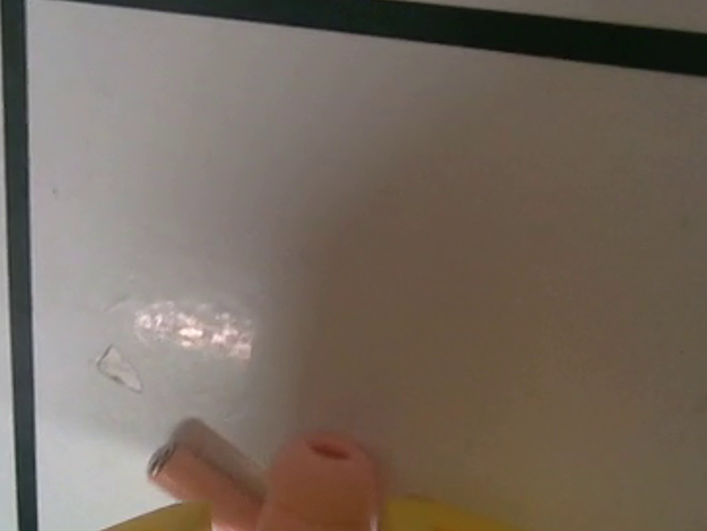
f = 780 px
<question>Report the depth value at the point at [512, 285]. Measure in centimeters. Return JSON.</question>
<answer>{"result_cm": 8.7}</answer>
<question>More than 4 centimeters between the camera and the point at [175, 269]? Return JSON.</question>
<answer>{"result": true}</answer>
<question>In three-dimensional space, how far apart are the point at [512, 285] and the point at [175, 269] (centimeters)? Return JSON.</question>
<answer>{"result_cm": 4.1}</answer>
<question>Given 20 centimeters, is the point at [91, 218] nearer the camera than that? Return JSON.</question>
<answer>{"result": true}</answer>
